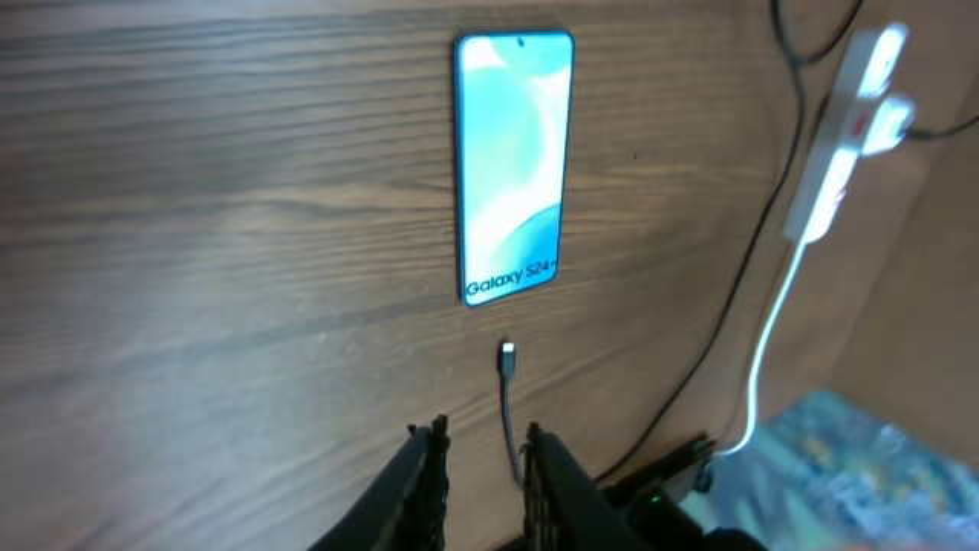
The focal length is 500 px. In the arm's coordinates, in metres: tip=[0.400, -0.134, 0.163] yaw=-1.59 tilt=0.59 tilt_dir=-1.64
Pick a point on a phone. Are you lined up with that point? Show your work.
Phone: pixel (514, 66)
Spot straight below the gripper: (272, 197)
Offset right in the picture ≈ 0.128 m
Offset up in the picture ≈ 0.051 m
Picture right, in the arm's axes = (cos(yaw), sin(yaw)) = (cos(-1.59), sin(-1.59)) = (-0.019, -1.000)
Picture up, in the arm's axes = (-sin(yaw), cos(yaw)) = (1.000, -0.019)
Move = offset right × picture right + offset up × picture up = 0.128 × (-0.019, -1.000) + 0.051 × (1.000, -0.019) = (0.049, -0.129) m
Goal = tip + move = (0.400, -0.134) + (0.049, -0.129) = (0.449, -0.263) m
Length of the move = √(0.049² + (-0.129)²) = 0.138 m
Lined up (within 0.02 m)? 0.138 ≥ 0.02, so no
